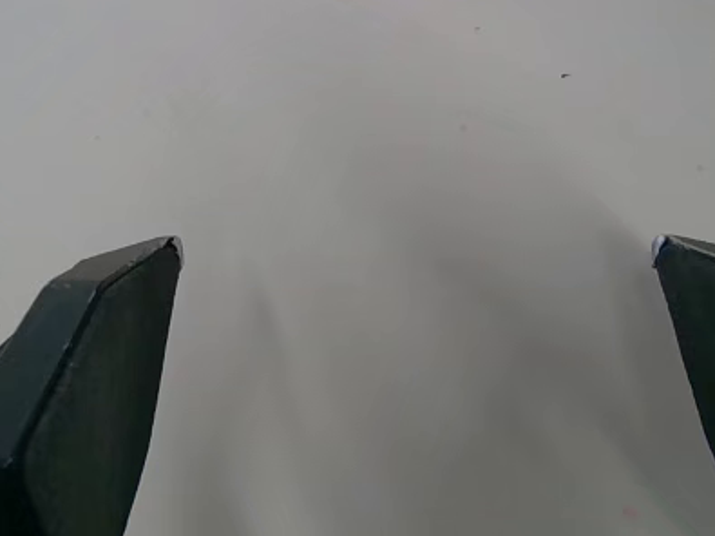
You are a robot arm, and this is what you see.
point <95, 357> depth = 7.1 centimetres
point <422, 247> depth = 13.4 centimetres
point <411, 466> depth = 11.7 centimetres
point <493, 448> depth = 11.4 centimetres
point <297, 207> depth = 14.6 centimetres
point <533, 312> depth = 12.2 centimetres
